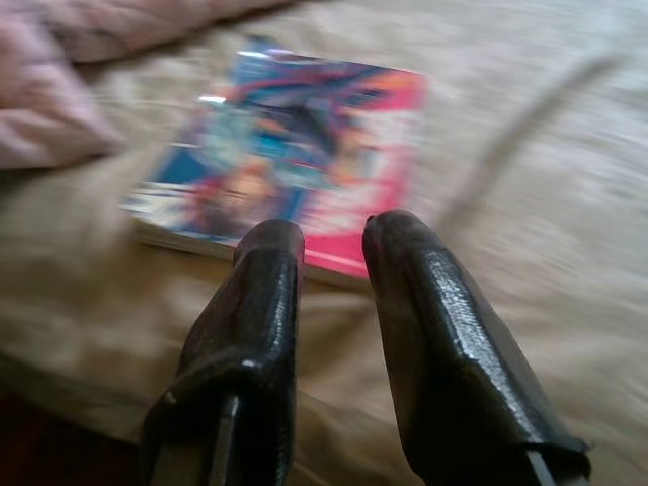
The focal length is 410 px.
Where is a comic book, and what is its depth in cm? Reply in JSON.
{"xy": [309, 141], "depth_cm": 26.8}
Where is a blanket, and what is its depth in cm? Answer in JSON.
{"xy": [53, 126], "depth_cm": 24.8}
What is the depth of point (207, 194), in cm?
23.2
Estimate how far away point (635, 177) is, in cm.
27.9
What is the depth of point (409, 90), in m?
0.313
